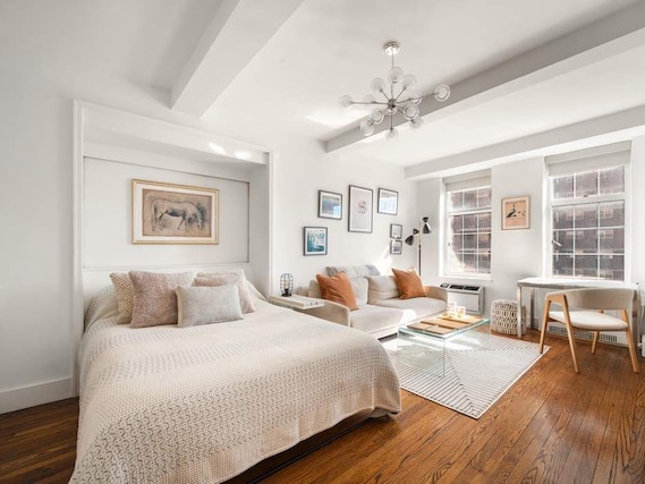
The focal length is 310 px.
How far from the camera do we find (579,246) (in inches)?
158

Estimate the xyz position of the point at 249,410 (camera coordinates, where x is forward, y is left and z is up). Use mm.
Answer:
(1506, 341, -802)

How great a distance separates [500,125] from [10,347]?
16.3 feet

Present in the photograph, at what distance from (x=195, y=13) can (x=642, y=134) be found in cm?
452

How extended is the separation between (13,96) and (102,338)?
74.0 inches

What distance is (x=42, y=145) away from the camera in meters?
2.46

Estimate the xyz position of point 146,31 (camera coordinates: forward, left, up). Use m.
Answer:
(2.14, 1.17, 1.41)

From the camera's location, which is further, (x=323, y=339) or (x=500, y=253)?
(x=500, y=253)

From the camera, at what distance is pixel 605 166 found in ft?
12.4

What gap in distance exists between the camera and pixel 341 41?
2.19 m

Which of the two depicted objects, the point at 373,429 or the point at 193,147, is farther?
the point at 193,147

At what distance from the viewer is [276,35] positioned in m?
2.15

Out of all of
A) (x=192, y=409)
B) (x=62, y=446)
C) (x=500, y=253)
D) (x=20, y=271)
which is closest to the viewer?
(x=192, y=409)

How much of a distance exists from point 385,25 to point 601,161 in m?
3.60

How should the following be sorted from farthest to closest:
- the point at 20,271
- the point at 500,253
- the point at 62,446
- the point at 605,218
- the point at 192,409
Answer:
the point at 500,253 > the point at 605,218 > the point at 20,271 > the point at 62,446 > the point at 192,409

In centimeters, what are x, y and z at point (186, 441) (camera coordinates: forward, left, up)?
(132, 56, -82)

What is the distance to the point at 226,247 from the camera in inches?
147

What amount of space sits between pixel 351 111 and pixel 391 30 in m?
1.24

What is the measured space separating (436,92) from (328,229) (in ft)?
7.99

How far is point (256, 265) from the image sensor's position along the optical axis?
12.5 ft

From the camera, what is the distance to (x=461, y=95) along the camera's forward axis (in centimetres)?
268

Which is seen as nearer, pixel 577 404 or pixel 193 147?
pixel 577 404

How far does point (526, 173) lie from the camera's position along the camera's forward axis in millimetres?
4340
